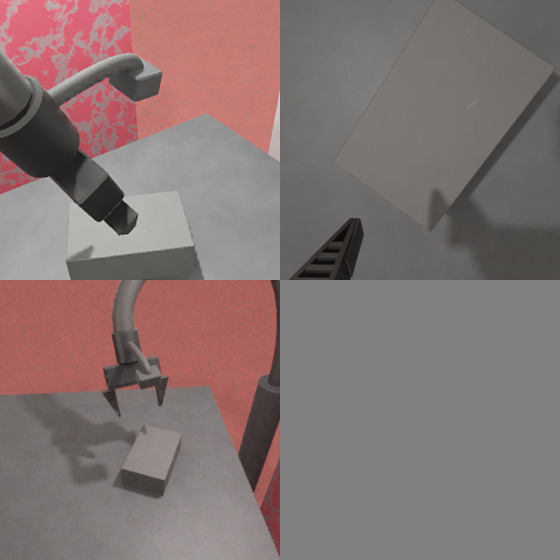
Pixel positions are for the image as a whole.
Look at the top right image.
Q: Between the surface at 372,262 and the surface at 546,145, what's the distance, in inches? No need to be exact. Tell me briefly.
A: 8 inches
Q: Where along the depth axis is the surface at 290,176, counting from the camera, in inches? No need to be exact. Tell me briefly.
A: 10 inches.
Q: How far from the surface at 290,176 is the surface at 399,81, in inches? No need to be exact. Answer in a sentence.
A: My estimate is 6 inches.
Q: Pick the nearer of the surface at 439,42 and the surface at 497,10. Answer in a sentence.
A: It's the surface at 439,42.
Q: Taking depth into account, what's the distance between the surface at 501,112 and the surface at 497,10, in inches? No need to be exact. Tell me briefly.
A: Looks like 4 inches.
